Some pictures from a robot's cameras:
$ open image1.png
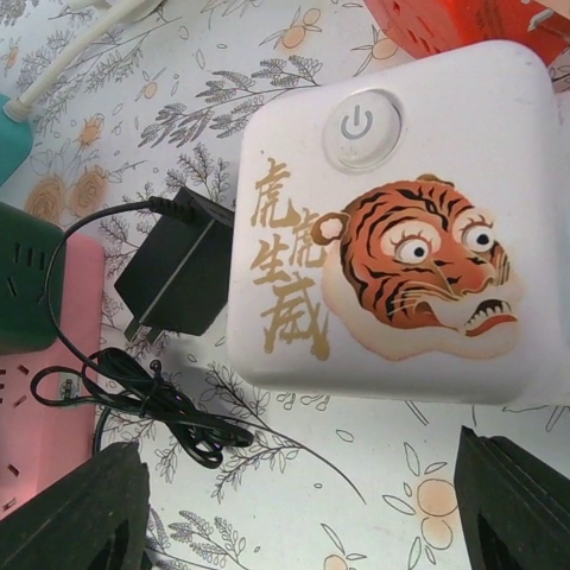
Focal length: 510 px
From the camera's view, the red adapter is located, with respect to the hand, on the right.
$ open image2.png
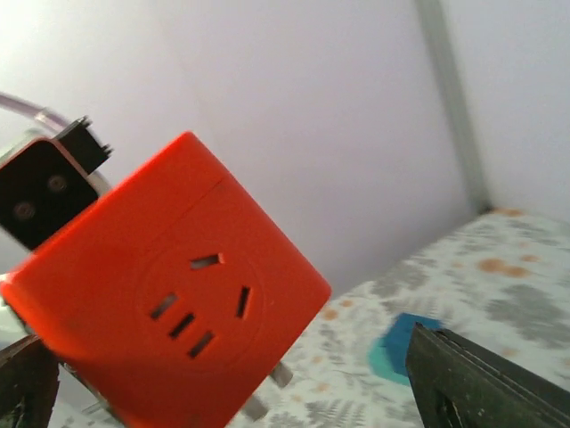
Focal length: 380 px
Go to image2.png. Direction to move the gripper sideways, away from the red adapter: right.
